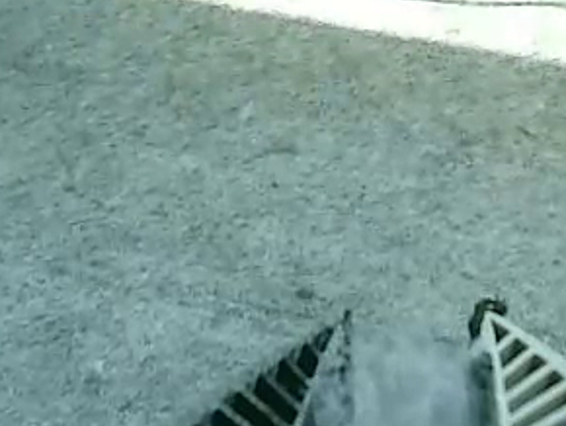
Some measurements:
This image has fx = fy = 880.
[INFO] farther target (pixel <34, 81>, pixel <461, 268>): pixel <34, 81>
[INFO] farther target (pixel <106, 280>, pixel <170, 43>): pixel <170, 43>
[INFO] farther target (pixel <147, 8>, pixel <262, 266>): pixel <147, 8>
